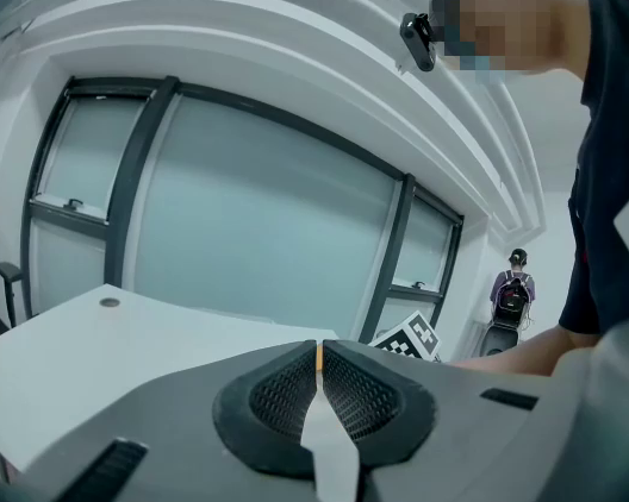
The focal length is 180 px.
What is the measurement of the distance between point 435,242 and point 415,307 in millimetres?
678

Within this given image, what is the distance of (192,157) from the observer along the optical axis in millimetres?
820

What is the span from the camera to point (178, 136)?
30.24 inches

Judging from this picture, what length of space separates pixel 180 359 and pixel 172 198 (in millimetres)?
865

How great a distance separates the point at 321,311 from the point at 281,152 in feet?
3.54

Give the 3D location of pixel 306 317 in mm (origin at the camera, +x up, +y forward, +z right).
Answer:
(-462, 1208, -55)

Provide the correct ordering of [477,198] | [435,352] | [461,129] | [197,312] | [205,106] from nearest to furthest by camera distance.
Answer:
[435,352] < [197,312] < [205,106] < [461,129] < [477,198]

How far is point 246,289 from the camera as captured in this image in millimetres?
1029

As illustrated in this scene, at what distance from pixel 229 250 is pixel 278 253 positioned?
0.28 m

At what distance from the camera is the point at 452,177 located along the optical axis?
41.40 inches

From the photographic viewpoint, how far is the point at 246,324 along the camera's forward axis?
0.58 m

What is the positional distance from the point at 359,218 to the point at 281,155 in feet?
2.17

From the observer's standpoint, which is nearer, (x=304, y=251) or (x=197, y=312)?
(x=197, y=312)

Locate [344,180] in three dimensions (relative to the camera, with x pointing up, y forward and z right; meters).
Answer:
(0.481, 1.158, 0.204)

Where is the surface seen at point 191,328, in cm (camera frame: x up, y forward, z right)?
(-22.9, 44.7, -36.4)

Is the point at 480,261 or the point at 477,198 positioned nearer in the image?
the point at 477,198

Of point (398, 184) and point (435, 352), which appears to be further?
point (398, 184)

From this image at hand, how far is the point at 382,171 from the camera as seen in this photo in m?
1.23

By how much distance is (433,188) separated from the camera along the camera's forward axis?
1.29 m

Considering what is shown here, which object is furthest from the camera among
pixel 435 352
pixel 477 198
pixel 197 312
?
pixel 477 198

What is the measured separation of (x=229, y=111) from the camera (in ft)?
2.78

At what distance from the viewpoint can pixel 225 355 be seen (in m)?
0.40

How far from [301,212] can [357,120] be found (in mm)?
617
